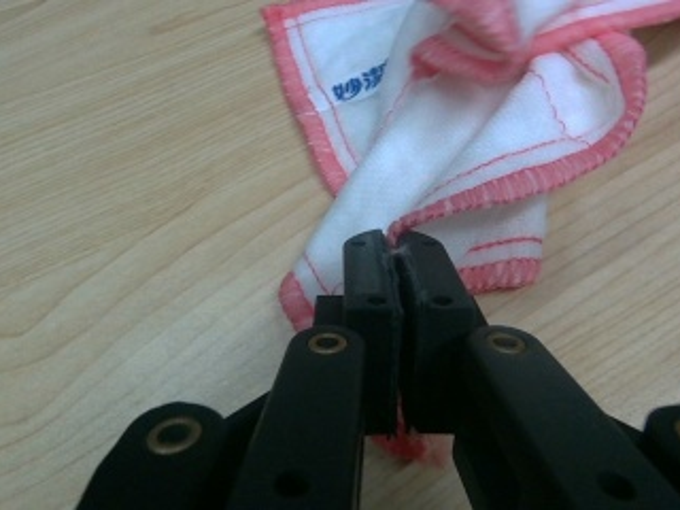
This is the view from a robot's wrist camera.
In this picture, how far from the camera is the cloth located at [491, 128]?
5.1in
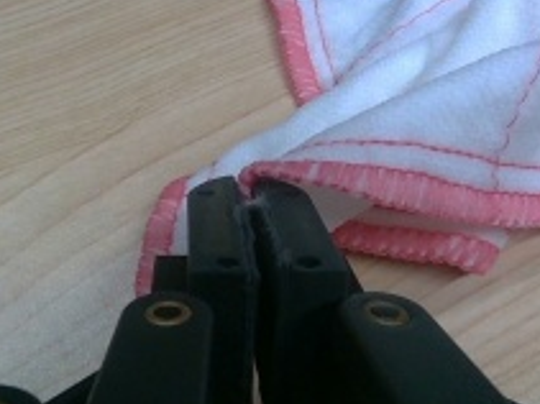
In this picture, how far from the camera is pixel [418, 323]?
2.9in
